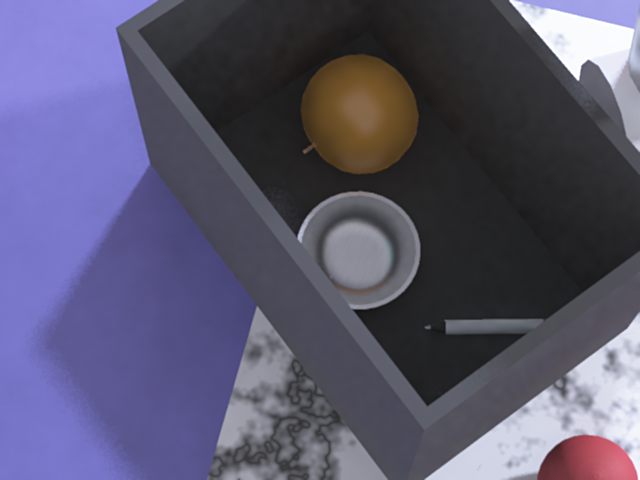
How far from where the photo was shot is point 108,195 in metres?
1.132

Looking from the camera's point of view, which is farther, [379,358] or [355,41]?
[355,41]

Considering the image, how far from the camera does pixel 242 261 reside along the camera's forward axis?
1.045 metres

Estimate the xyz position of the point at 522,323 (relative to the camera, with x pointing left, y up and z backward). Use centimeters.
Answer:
(-14.0, -5.8, -109.1)

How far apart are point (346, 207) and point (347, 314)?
0.245m

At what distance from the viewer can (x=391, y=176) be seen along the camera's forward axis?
1.135 meters

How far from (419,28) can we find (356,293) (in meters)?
0.189

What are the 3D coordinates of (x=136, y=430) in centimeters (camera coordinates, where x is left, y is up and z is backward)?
(12.6, -13.1, -107.7)

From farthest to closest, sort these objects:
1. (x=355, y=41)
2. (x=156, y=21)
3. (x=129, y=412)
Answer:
(x=355, y=41)
(x=129, y=412)
(x=156, y=21)

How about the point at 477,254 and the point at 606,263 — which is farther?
the point at 477,254

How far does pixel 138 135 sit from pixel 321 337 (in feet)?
0.878

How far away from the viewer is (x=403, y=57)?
1139mm

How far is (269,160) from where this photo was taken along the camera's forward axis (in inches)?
44.83

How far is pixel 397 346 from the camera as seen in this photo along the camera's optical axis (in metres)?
1.095

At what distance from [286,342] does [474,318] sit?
13.3 cm

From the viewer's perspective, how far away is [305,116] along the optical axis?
3.582 ft

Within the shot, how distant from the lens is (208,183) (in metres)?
0.977
